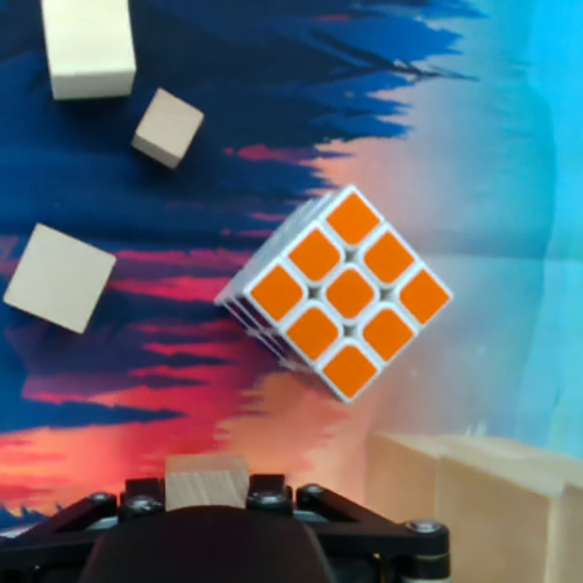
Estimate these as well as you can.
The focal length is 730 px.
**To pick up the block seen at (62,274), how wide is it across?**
3.0 cm

